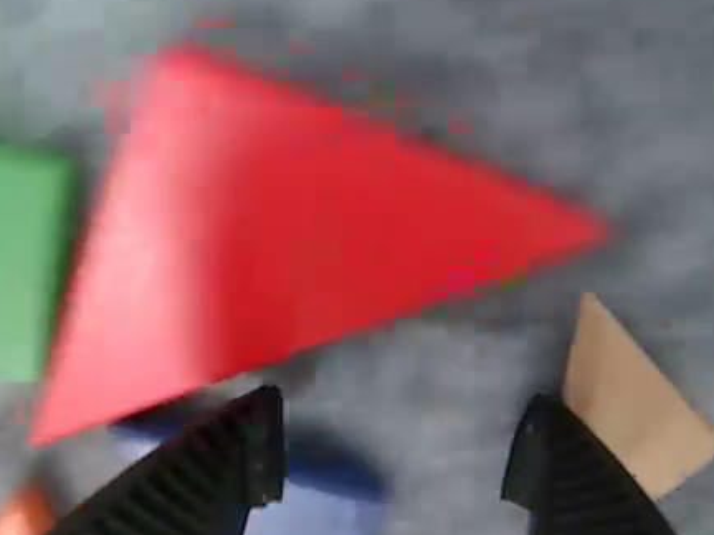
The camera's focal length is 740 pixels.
Of the spot at (48, 479) and the red triangle located at (285, 260), the one with the larger depth is the spot at (48, 479).
Taking depth into account, the spot at (111, 425) and the spot at (432, 14) are 8.4 cm apart.
The camera's distance to the spot at (35, 202) comes out to 10.8 cm.
From where the picture was taken, the spot at (481, 369) is about 12.3 cm away.
In camera coordinates, the spot at (111, 425) has a depth of 12.5 cm.
The red triangle located at (285, 260) lies at a distance from the spot at (35, 202) of about 3.7 cm.
In the real scene, the spot at (481, 369) and the spot at (668, 32) are separated by 5.7 cm, point to point.
